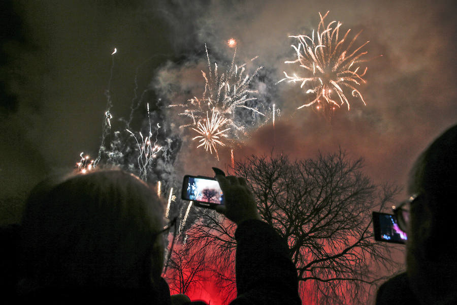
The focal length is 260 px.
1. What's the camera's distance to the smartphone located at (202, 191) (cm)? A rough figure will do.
71 cm
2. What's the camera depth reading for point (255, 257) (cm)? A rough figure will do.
35 cm
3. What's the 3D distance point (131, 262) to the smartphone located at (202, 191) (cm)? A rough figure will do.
42 cm
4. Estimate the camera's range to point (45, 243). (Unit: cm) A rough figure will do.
28 cm
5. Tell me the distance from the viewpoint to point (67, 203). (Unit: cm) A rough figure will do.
30 cm
